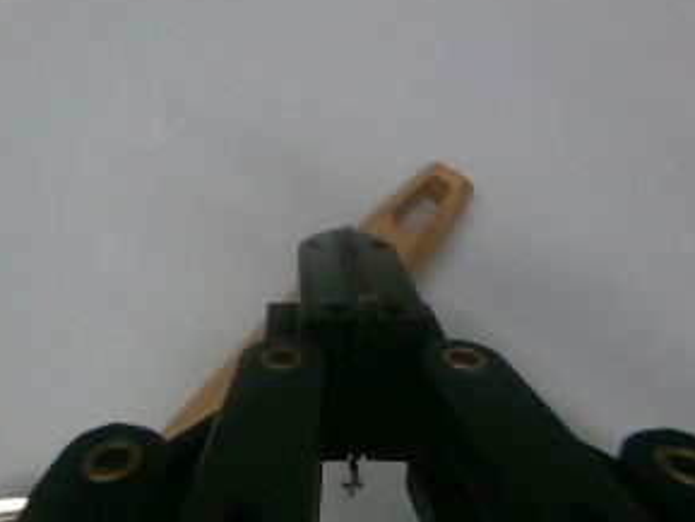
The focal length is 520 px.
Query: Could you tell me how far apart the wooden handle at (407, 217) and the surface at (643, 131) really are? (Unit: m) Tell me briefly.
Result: The estimated distance from the surface at (643, 131) to the wooden handle at (407, 217) is 0.090 m.
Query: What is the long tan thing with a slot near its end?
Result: A wooden handle
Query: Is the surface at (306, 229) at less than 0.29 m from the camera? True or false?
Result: true
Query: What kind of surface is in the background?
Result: A plain, pale grey-white surface
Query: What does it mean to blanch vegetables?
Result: Boil briefly, then cool in ice water
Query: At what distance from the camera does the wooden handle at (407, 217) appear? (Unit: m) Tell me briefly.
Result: The distance between the lens and the wooden handle at (407, 217) is 0.153 m.
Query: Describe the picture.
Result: A black robot gripper with closed jaws is seen above a wooden handle with a slot in its end, against a plain pale surface.
